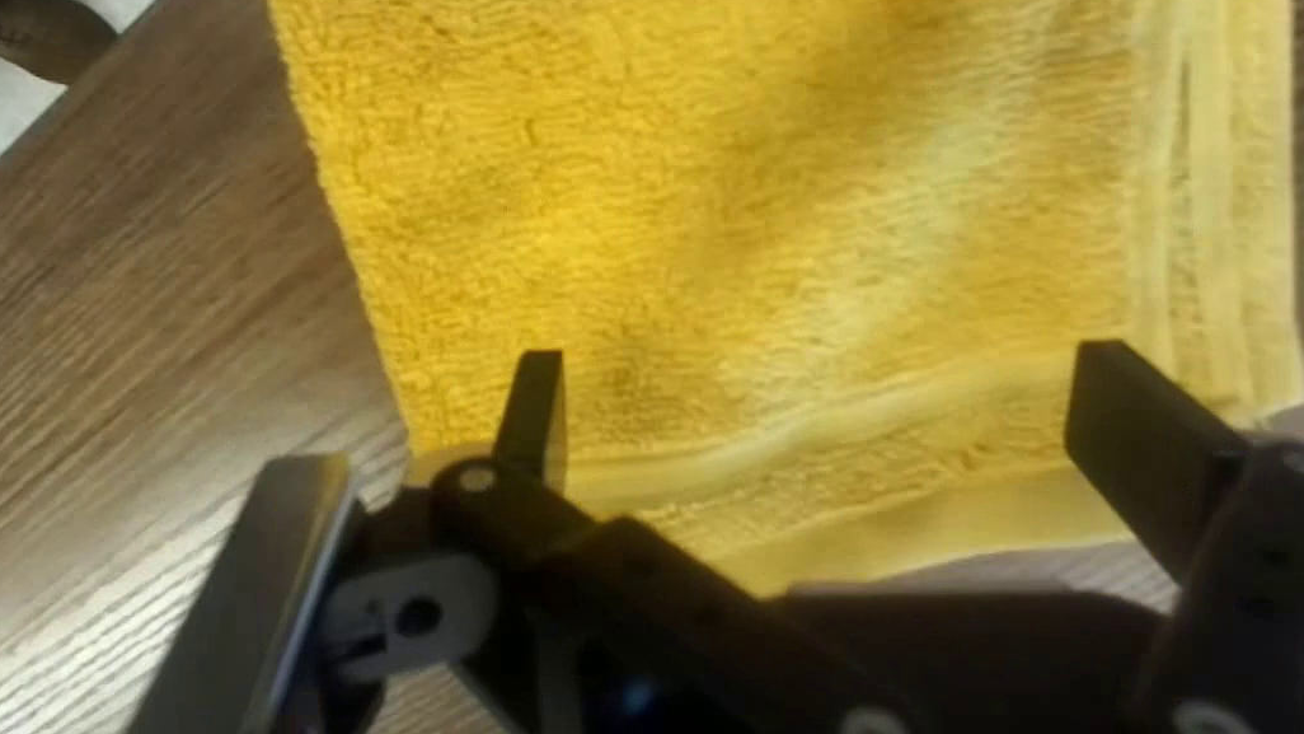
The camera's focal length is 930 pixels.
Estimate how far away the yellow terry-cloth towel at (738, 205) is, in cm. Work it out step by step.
Real span ≈ 18.1 cm
Edges: (331, 205), (1290, 205)
Span in pixels = 1290 - 331 = 959 px
Depth = focal length × real span / span in pixels = 930 × 18.1 / 959 = 17.6 cm
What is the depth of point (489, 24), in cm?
16.9
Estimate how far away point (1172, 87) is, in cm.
16.3
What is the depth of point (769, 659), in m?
0.077
